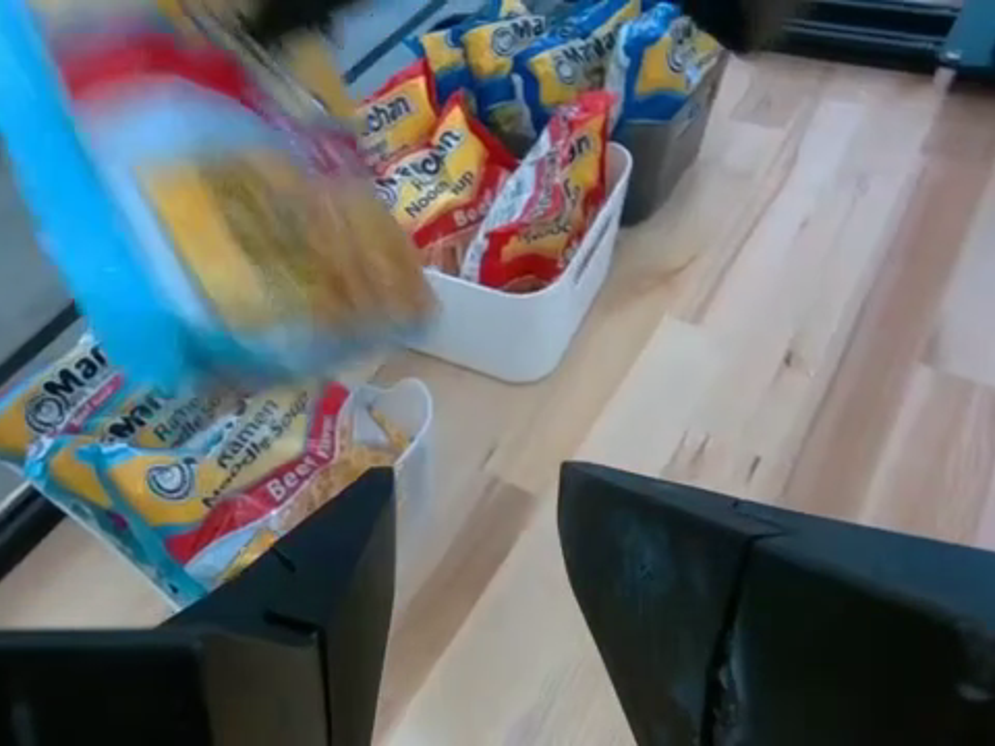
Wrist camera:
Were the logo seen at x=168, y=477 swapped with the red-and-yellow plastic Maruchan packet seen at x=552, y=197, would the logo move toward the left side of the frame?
no
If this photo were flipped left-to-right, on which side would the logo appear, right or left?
right
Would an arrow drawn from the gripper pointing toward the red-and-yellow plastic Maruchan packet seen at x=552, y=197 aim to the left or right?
right
